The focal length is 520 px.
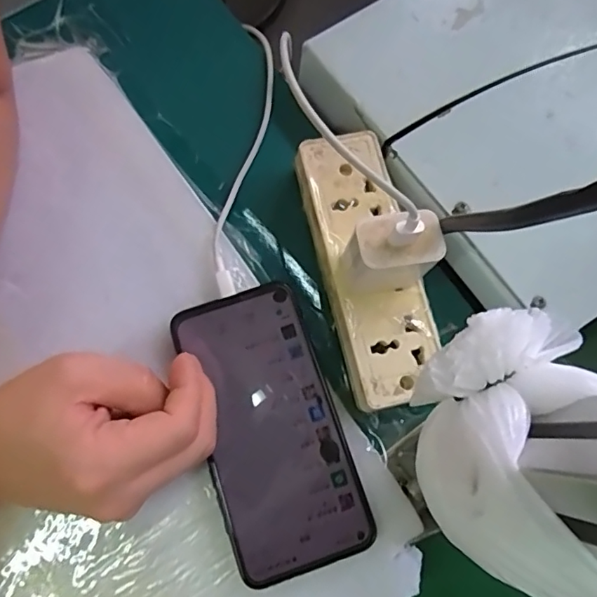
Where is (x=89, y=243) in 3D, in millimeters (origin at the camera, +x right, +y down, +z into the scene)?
(-131, -34, 323)

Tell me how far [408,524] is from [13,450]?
0.200 meters

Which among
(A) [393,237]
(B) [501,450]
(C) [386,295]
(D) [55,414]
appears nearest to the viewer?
(B) [501,450]

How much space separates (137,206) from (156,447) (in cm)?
16.6

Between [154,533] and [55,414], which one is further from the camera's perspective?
[154,533]

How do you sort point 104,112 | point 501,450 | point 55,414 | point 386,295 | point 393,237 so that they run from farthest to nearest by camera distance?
point 104,112
point 386,295
point 393,237
point 55,414
point 501,450

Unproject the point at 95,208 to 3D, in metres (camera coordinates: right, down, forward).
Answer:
(-0.130, -0.057, 0.328)

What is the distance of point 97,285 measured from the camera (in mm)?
319

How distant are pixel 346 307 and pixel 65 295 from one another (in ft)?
0.562

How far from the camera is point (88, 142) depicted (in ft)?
1.117

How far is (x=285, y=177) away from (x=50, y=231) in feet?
0.514

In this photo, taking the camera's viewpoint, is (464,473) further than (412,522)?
No

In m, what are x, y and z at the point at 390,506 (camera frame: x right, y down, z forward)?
(0.051, 0.115, 0.288)

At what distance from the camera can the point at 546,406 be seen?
0.604 ft

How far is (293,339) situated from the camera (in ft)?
0.993

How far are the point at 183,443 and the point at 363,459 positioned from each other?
115mm

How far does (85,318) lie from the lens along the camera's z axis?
1.025 ft

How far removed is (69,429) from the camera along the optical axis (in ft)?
0.720

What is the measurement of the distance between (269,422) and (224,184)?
16.1cm

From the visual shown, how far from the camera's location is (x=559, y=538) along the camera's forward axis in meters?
0.151

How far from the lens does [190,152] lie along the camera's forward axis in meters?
0.350

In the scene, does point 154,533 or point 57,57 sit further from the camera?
point 57,57

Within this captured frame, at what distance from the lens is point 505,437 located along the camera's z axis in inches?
6.61
